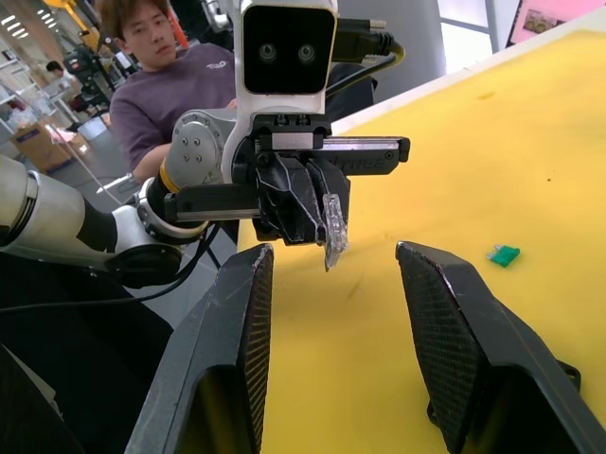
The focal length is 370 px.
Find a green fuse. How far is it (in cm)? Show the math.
Location: (504, 253)
Endpoints: (495, 263), (512, 246)
Size in the image = √((512 - 495)² + (263 - 246)²) = 24 px
True size ≈ 1.9 cm
Distance from the camera = focal length · true size / size in the image = 370 · 1.9 / 24 = 29.3 cm
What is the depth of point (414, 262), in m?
0.091
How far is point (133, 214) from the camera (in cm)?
34.4
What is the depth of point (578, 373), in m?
0.190
